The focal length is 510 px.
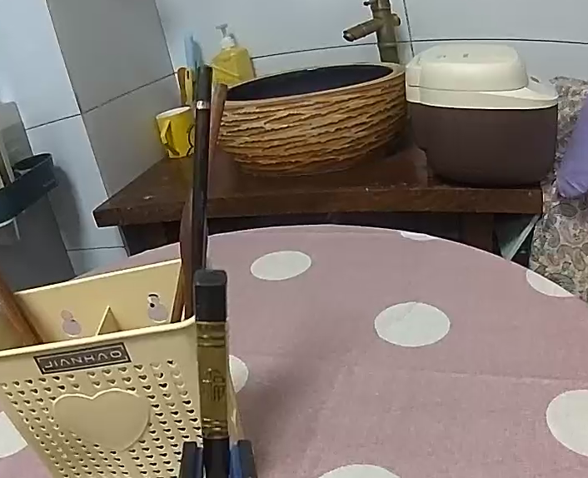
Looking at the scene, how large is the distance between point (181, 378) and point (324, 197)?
0.583m

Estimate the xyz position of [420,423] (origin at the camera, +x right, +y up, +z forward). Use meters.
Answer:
(0.096, -0.131, 0.352)

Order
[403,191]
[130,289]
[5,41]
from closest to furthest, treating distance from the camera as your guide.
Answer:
[130,289]
[403,191]
[5,41]

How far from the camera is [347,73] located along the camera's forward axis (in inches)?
42.04

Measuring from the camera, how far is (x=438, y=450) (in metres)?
0.325

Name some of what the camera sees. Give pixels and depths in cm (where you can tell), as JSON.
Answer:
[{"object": "black chopstick", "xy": [212, 364]}, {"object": "woven basin", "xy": [311, 118], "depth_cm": 79.6}]

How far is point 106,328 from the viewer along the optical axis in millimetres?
296

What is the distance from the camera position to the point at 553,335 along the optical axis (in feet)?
1.362

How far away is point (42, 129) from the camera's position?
0.953 metres

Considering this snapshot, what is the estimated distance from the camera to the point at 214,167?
3.326 feet

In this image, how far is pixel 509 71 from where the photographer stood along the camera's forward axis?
0.643 meters

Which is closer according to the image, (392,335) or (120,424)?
(120,424)

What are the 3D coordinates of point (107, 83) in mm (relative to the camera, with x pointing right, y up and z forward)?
(-377, 340, 999)

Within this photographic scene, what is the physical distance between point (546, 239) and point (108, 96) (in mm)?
868

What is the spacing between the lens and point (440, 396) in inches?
14.69

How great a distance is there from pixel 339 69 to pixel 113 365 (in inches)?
38.00

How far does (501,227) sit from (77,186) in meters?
0.817

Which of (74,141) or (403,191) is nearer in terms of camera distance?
(403,191)
